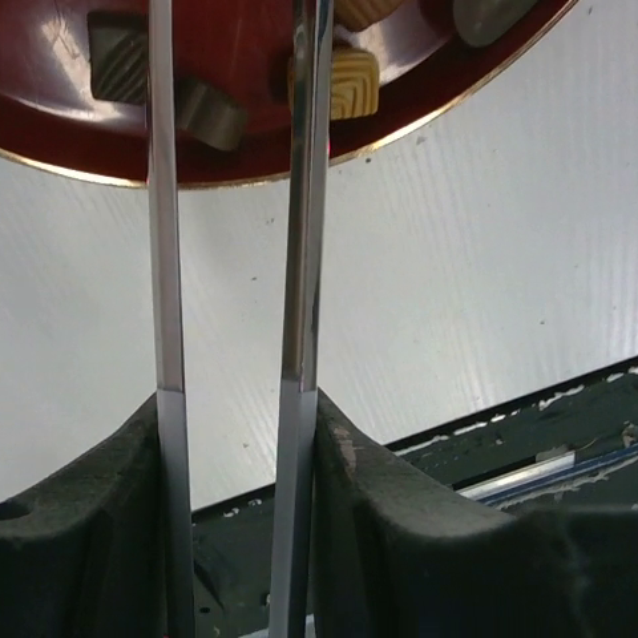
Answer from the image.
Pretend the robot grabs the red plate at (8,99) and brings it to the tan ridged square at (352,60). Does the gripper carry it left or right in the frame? Right
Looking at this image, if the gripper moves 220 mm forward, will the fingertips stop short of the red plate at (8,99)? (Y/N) N
